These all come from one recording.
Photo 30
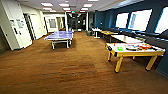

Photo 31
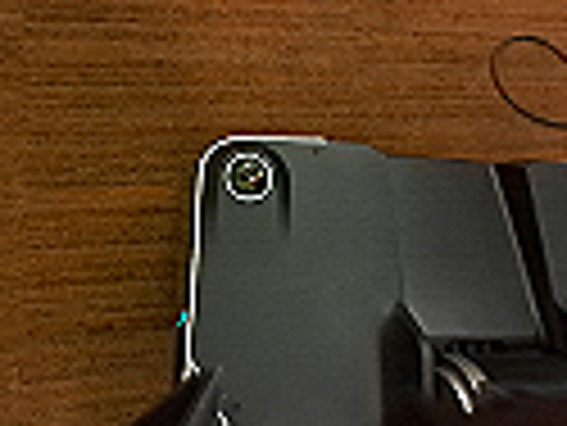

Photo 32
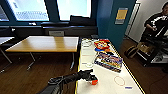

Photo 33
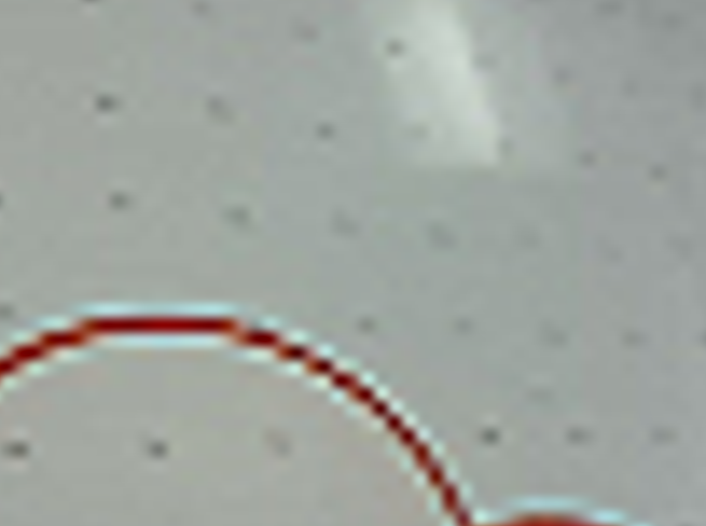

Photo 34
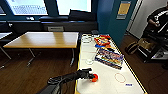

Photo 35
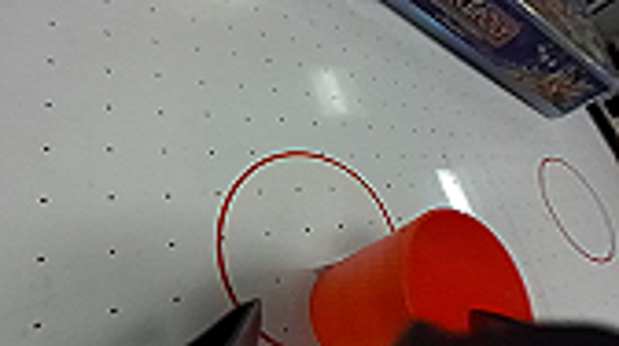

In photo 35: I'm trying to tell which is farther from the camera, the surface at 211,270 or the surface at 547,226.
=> The surface at 547,226.
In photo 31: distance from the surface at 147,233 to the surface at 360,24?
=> 23.6 in.
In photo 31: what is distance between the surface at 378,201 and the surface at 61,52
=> 25.2 in.
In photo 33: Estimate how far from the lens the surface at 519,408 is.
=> 11.1 in.
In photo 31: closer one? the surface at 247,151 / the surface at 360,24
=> The surface at 247,151.
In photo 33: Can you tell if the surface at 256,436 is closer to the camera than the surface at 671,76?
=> Yes.
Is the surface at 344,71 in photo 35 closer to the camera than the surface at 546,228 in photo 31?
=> Yes.
